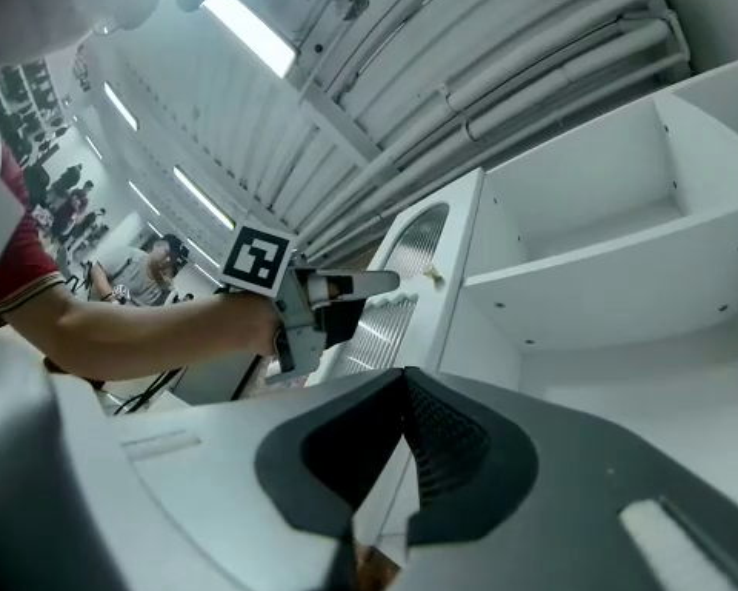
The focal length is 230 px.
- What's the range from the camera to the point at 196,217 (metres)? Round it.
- 4.33 metres
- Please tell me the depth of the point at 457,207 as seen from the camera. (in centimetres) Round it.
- 41 centimetres
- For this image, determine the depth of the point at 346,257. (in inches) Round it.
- 85 inches
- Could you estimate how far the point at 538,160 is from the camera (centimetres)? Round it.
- 35 centimetres
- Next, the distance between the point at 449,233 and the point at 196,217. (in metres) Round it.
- 5.72 metres
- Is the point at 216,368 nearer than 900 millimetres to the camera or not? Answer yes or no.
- no
